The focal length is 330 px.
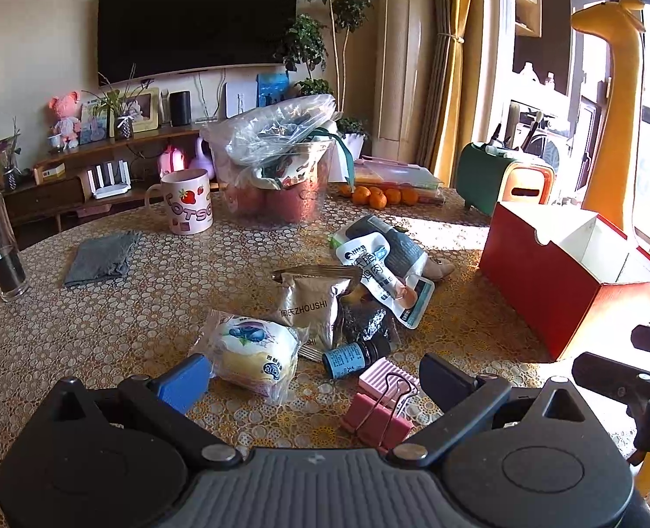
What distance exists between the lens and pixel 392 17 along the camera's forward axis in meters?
1.410

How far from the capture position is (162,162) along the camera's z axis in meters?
1.549

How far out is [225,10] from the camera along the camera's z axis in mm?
1367

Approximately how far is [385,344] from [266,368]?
10.9 centimetres

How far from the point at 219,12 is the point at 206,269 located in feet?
5.796

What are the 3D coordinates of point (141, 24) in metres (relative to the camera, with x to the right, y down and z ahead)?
(-1.024, -1.385, 1.259)

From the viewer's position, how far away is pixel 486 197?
0.582 meters

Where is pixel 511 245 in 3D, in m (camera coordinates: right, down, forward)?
(0.247, -0.026, 0.384)

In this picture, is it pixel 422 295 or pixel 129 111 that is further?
pixel 129 111

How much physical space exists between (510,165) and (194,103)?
6.031 ft

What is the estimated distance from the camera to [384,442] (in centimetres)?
21.5

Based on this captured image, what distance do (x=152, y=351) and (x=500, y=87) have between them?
76.02 inches

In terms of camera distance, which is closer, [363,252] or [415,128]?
[363,252]

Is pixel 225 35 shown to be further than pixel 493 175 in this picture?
Yes

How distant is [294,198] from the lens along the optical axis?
0.522 m

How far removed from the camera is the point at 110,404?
75mm

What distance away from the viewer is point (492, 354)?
31.0cm

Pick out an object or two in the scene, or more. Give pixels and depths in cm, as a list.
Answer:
- crinkly bun packet (253, 356): 24.6 cm
- binder clip (379, 408): 21.9 cm
